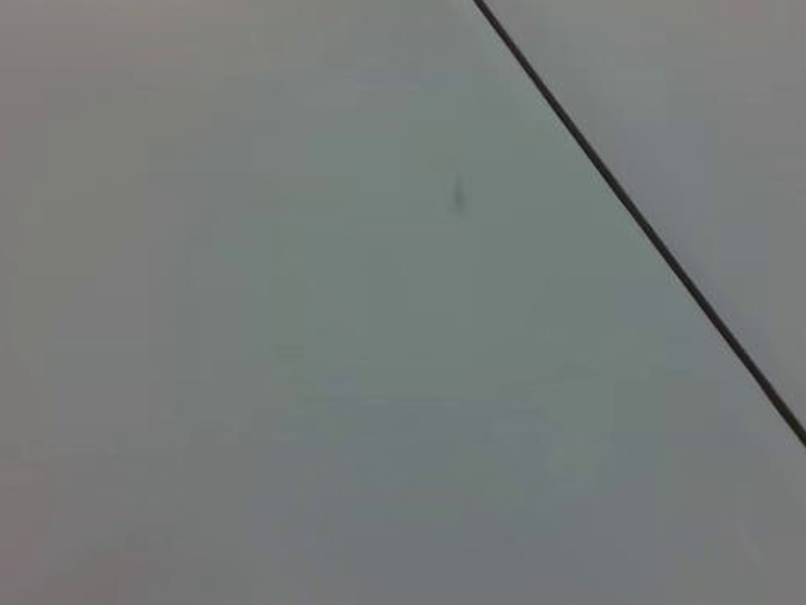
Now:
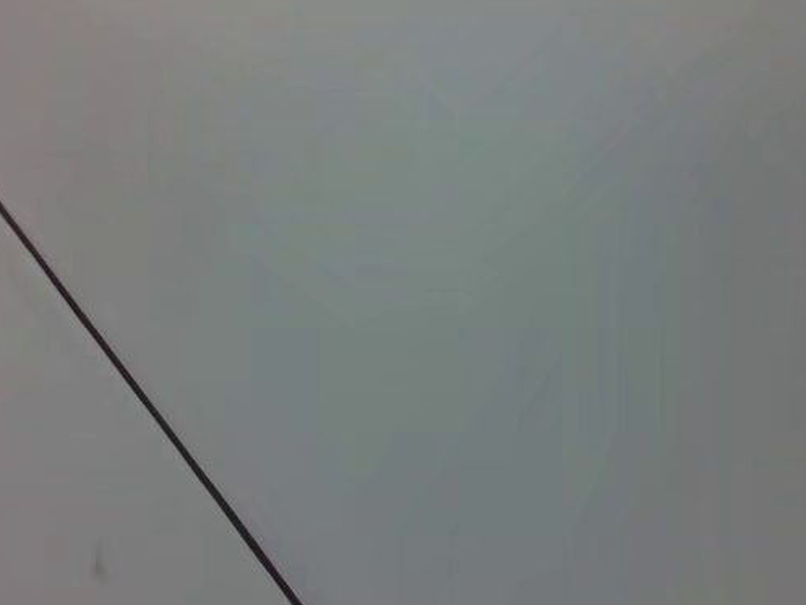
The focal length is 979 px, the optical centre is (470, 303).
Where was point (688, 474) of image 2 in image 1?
out of view
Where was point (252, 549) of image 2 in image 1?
[615, 187]
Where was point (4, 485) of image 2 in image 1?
[368, 114]
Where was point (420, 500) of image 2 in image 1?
out of view
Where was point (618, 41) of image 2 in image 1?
out of view
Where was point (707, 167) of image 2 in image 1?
out of view
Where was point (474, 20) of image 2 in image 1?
out of view
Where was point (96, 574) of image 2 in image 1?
[460, 205]
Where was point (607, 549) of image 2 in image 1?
out of view
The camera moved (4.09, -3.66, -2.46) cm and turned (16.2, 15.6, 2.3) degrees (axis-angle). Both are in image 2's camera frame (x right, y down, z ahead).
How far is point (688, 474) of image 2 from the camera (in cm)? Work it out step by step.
Same point in image 1: out of view, so can't triangulate
Depth by eye: about 40.4 cm
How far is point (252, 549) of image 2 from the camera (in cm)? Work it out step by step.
Same point in image 1: (615, 187)
Lens distortion: small
Corrected for the turn = (615, 187) rotated by (-16.2, -15.6, -2.3) degrees = (346, 467)
Parallax in x = 346 - 252 = 94 px
Pixels from centre = 346 - 470 = -124 px
Depth = (focal length * move right - pixels from centre * move ahead) / parallax = (979 * 4.09 - (-124) * (-2.46)) / 94 = (4004.11 - 305.04) / 94 = 3699.07 / 94 = 39.4 cm
